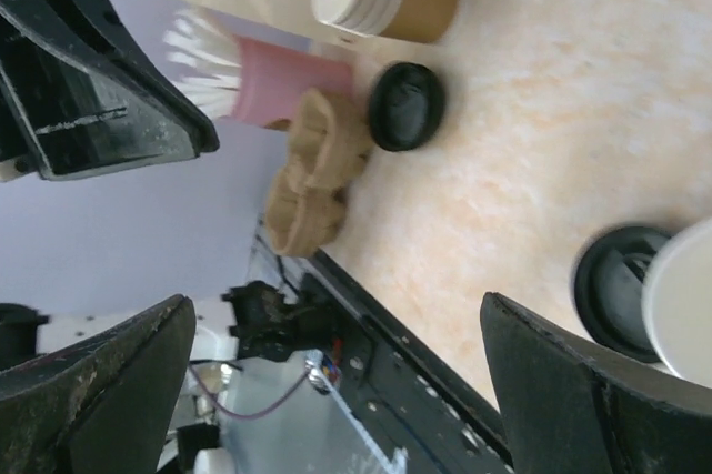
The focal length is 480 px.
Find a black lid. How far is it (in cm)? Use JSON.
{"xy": [407, 99], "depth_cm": 50.4}
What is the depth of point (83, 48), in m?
0.194
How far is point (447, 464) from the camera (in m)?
0.466
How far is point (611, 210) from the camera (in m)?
0.342
